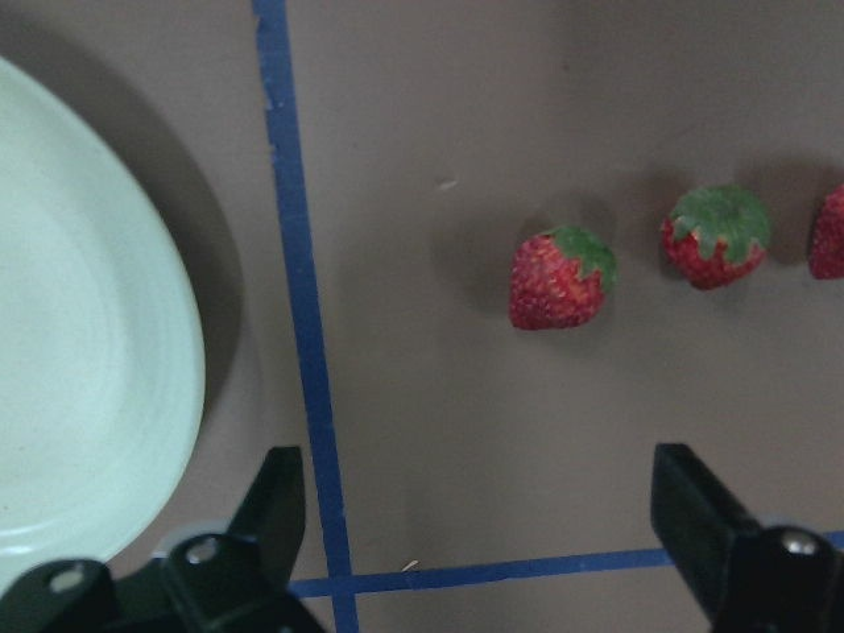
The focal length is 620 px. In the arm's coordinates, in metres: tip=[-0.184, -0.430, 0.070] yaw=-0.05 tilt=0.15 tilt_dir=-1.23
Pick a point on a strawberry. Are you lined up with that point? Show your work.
Strawberry: pixel (563, 267)
Going straight down, the gripper lands at: (457, 357)
Offset right in the picture: about 0.030 m
Offset up in the picture: about 0.040 m
Picture right, in the arm's axes = (cos(yaw), sin(yaw)) = (cos(-0.05), sin(-0.05)) = (0.999, -0.050)
Picture up, in the arm's axes = (-sin(yaw), cos(yaw)) = (0.050, 0.999)
Move = offset right * picture right + offset up * picture up = 0.030 * (0.999, -0.050) + 0.040 * (0.050, 0.999) = (0.032, 0.038) m
Goal = tip + move = (-0.184, -0.430) + (0.032, 0.038) = (-0.152, -0.392) m
Distance to move = sqrt(0.032^2 + 0.038^2) = 0.050 m
Lined up (within 0.02 m)? 0.050 >= 0.02, so no
